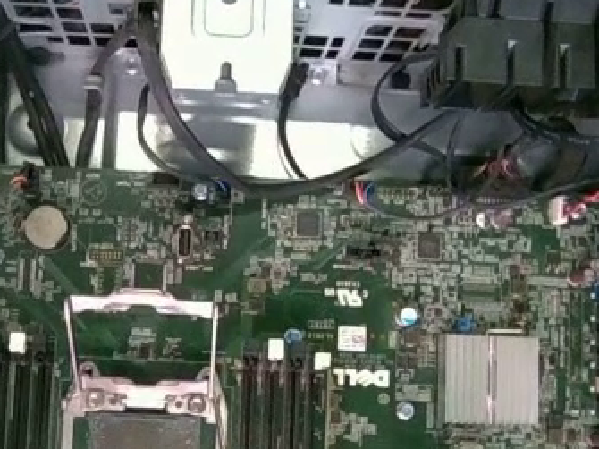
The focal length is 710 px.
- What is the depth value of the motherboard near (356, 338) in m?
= 0.334
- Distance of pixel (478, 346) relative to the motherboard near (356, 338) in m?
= 0.055
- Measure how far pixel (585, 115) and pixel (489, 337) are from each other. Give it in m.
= 0.103
